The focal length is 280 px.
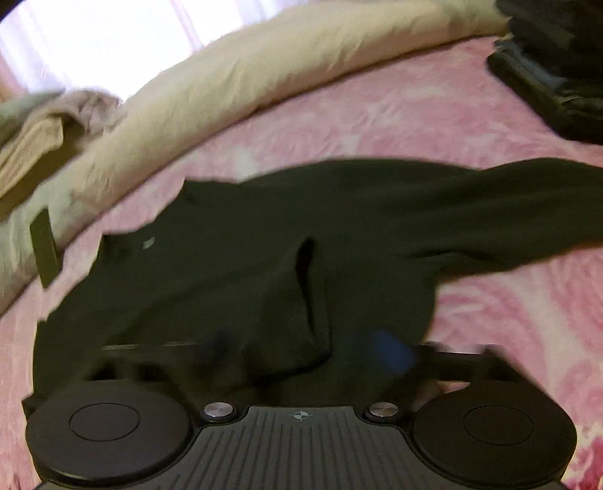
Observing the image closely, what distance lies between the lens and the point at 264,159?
1.185ft

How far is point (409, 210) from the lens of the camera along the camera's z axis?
8.93 inches

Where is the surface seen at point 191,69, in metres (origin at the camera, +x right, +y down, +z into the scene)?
(-0.215, -0.419, 0.484)

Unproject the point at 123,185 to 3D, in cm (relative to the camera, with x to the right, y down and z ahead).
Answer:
(-29.6, -13.4, 42.5)

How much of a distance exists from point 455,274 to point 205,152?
407 mm

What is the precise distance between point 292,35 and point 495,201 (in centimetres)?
45.7

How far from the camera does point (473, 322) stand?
0.17 m

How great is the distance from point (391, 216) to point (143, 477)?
0.787 ft

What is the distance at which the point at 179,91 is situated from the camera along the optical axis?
1.332 feet

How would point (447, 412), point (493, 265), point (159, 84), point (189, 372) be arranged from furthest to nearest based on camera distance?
point (159, 84) > point (493, 265) > point (189, 372) > point (447, 412)

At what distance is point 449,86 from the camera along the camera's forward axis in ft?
1.12

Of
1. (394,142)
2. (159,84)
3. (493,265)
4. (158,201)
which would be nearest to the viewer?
(493,265)

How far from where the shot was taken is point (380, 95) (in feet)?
1.23

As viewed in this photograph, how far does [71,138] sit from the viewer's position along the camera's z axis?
462 millimetres

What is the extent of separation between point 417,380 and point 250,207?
0.25 metres

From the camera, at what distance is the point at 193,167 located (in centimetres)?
41.7

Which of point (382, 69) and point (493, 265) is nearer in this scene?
point (493, 265)

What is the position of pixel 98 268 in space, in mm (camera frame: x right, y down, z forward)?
(-278, 11, 341)

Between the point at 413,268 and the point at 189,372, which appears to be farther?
the point at 413,268

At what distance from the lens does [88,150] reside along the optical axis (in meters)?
0.43

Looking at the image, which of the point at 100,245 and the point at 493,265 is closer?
the point at 493,265

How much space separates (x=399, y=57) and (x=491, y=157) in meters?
0.38

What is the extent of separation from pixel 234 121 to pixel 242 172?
13.9cm
